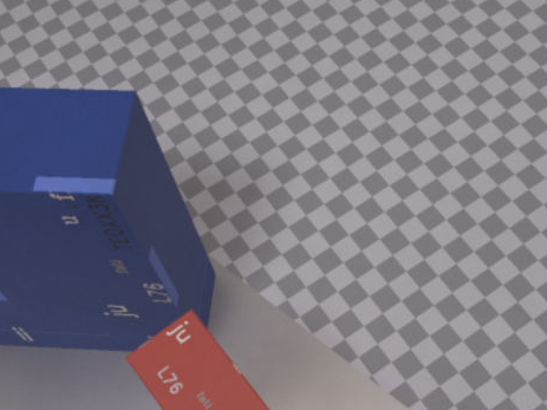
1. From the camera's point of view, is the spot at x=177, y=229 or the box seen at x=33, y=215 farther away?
the spot at x=177, y=229
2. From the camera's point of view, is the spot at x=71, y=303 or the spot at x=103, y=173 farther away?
the spot at x=71, y=303
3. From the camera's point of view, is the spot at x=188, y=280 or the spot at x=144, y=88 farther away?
the spot at x=144, y=88
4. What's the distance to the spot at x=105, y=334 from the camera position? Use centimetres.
59.8 cm
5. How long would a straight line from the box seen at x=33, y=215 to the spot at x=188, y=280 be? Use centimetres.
13.7 cm
